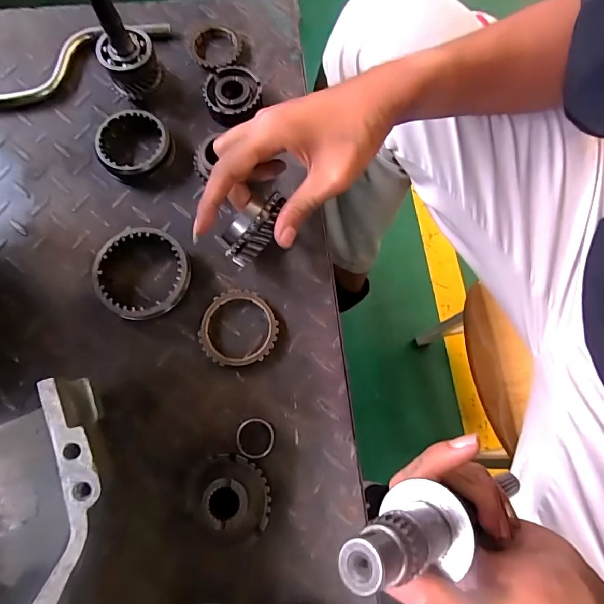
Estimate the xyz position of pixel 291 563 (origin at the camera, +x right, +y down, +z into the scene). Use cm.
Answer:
(-0.8, 20.2, 31.0)

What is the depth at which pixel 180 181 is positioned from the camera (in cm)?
40.0

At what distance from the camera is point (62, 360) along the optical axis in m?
0.35

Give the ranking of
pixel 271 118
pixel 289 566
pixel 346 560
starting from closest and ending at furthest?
pixel 346 560, pixel 271 118, pixel 289 566

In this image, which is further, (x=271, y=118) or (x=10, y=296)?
(x=10, y=296)

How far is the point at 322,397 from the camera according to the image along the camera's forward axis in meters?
0.34

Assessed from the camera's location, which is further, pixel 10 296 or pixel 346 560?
pixel 10 296

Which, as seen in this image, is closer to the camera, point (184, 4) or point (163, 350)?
point (163, 350)

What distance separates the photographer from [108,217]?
39.2 cm

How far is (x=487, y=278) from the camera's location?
514mm

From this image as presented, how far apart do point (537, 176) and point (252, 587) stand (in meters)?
0.48

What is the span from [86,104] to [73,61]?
0.06 metres

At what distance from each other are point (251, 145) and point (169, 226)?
0.15 meters

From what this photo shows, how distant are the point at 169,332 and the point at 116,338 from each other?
1.80 inches

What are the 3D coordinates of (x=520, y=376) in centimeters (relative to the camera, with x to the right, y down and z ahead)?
(32.8, 11.3, 60.2)

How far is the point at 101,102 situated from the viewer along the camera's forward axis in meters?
0.43

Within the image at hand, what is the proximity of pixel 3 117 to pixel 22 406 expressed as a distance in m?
0.30

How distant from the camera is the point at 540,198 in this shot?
45.6 centimetres

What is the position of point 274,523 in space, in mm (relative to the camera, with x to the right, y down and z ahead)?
(-21, 173, 314)

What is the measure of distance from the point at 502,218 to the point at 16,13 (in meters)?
0.58

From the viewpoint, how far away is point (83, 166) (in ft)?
1.34

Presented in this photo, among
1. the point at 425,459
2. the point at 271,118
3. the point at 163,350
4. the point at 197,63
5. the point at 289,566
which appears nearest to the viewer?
the point at 425,459

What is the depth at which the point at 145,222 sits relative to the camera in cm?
38.9
